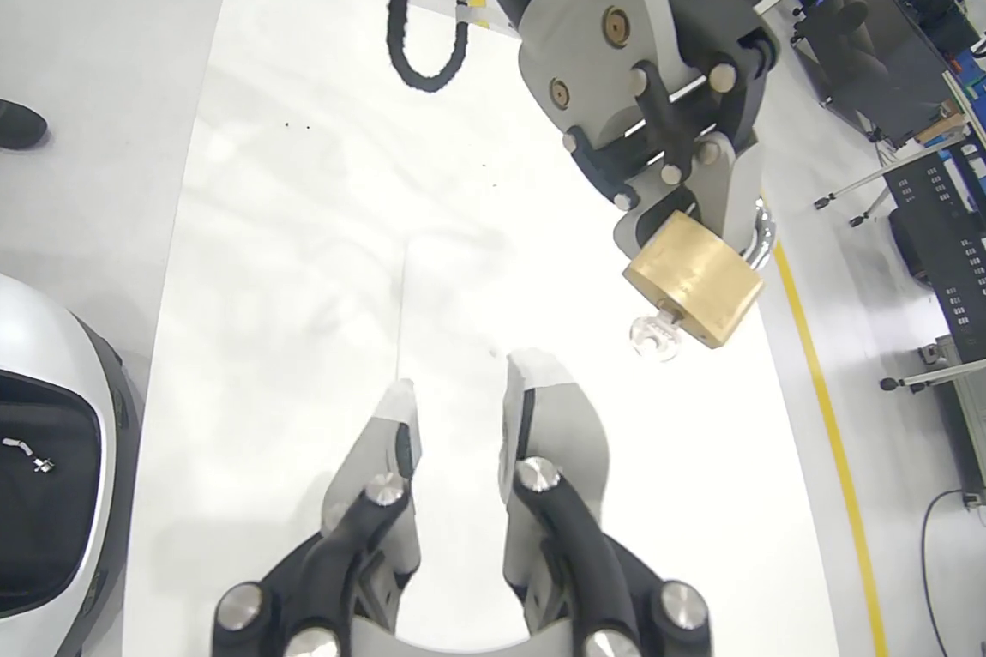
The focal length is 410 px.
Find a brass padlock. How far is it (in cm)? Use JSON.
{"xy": [692, 290], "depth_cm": 14.8}
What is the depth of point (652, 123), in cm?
13.3
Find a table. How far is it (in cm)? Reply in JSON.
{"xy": [285, 292], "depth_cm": 29.3}
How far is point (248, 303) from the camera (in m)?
0.28
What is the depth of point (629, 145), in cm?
16.2
